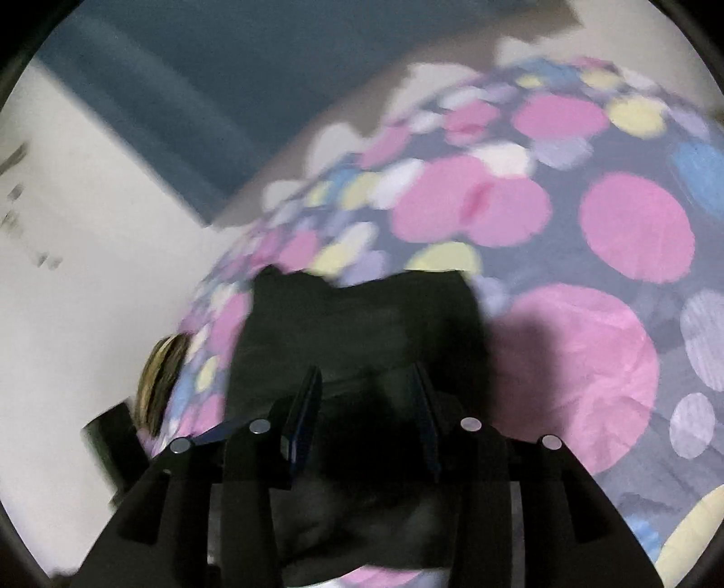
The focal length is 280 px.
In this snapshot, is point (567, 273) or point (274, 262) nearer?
point (567, 273)

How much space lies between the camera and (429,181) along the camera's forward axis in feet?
1.264

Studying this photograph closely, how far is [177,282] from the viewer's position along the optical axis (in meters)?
1.219

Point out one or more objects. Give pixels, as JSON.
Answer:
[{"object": "jacket", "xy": [362, 326]}]

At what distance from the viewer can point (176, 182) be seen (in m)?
0.715

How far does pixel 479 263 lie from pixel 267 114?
68.9 cm

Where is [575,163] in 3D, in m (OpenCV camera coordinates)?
(0.248, -0.167, 0.227)

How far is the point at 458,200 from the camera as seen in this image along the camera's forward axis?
1.079 ft

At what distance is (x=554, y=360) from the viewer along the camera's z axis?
0.567 feet

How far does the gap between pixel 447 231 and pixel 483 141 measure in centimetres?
18.9

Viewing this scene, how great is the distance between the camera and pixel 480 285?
25.3cm

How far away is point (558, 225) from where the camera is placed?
0.219 metres

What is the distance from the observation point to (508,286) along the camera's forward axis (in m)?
0.231

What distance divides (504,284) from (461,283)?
0.142 feet

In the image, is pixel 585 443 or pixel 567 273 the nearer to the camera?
pixel 585 443

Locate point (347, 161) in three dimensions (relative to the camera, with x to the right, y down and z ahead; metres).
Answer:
(-0.045, -0.354, 0.626)

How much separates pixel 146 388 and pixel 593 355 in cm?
111.2

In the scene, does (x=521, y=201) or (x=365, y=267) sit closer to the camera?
(x=521, y=201)
